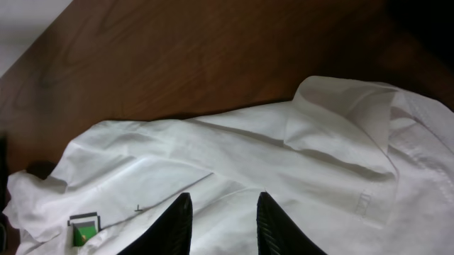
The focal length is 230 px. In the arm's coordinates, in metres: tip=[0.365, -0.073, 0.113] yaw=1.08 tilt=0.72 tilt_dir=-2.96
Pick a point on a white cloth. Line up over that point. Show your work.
White cloth: at (345, 149)
Where the gripper would land: (290, 181)
Gap right in the image: about 0.043 m
Gap up in the image: about 0.028 m
Image right, in the arm's axes = (cos(yaw), sin(yaw)) = (cos(1.08), sin(1.08)) = (0.471, 0.882)
Image up, in the arm's axes = (-sin(yaw), cos(yaw)) = (-0.882, 0.471)
Move = gap right * image right + gap up * image up = 0.043 * (0.471, 0.882) + 0.028 * (-0.882, 0.471) = (-0.004, 0.051) m
Target = tip + move = (0.365, -0.073) + (-0.004, 0.051) = (0.361, -0.022) m
Distance to move = sqrt((-0.004)^2 + 0.051^2) = 0.051 m
Lined up before the move (within 0.02 m)? 0.051 >= 0.02, so no
